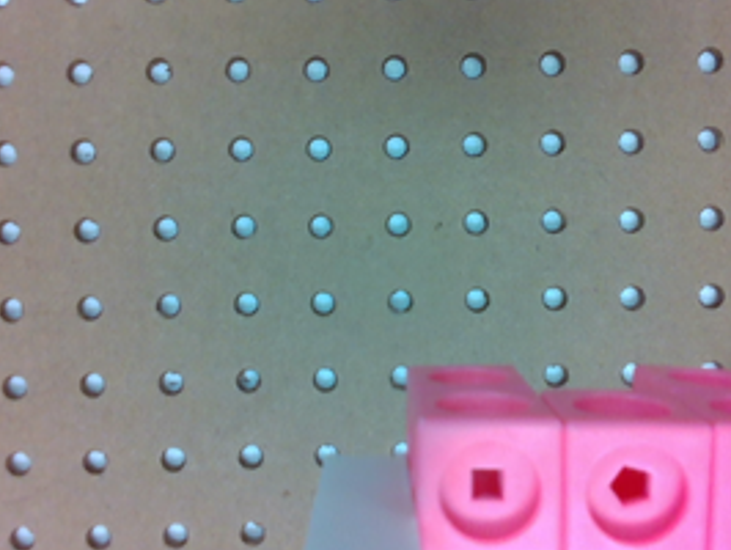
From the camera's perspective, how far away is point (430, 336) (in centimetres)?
27.6

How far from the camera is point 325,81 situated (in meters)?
0.272

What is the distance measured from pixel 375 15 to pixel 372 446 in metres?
0.141

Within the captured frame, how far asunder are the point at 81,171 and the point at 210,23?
64mm

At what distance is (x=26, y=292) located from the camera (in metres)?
0.280

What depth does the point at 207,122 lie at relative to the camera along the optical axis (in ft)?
0.900

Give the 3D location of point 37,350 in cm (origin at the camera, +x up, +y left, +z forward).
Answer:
(-2.5, 10.7, 28.2)

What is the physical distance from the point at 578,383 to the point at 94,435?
0.525 feet

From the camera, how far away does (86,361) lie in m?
0.281

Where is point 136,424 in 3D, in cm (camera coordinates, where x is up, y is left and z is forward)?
(-4.9, 7.5, 28.2)

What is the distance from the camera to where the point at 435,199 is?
10.76 inches

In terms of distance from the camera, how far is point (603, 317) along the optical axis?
10.79 inches

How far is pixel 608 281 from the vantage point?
10.75 inches

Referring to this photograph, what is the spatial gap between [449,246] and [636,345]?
6.9 centimetres
